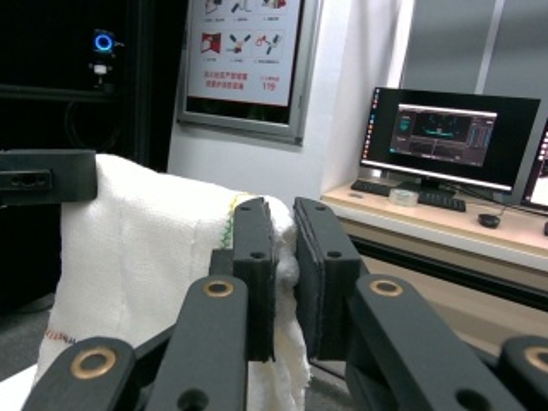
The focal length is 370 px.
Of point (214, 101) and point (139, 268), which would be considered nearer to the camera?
point (139, 268)

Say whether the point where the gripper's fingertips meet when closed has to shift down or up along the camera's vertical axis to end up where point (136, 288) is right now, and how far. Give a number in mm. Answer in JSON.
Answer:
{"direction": "down", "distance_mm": 31}

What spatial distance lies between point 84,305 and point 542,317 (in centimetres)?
139.2

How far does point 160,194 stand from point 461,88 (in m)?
1.866

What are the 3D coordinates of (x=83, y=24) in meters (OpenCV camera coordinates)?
(-0.697, -0.660, 1.302)

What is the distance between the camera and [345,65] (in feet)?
4.430

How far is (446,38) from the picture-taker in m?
1.717

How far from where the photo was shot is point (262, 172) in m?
1.533

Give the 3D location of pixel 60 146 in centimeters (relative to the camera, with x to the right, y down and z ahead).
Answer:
(-82.3, -22.8, 137.5)

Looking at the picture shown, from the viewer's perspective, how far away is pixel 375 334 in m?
0.063

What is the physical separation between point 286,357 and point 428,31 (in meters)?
1.977

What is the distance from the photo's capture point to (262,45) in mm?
1429

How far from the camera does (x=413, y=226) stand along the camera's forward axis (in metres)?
1.269

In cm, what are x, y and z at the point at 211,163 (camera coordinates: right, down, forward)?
(-28.2, -18.8, 165.4)

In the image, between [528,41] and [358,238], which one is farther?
[528,41]

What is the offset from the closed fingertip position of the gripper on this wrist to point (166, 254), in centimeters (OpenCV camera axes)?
(-4.6, 1.4, 4.2)

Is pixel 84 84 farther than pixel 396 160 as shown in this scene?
No

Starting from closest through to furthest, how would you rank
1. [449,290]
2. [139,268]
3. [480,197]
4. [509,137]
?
[139,268], [449,290], [509,137], [480,197]

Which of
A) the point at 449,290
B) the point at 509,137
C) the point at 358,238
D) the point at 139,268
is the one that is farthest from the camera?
the point at 509,137

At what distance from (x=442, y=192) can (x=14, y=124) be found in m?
1.694

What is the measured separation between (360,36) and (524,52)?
28.34 inches

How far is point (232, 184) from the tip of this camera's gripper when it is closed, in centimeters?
151.7

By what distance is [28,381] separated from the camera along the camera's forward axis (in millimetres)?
542

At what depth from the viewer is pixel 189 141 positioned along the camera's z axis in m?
1.693

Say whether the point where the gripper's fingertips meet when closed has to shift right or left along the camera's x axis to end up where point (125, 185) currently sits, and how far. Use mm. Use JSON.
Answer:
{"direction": "left", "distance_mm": 70}

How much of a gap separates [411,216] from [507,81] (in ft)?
2.693

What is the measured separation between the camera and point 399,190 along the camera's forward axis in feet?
4.721
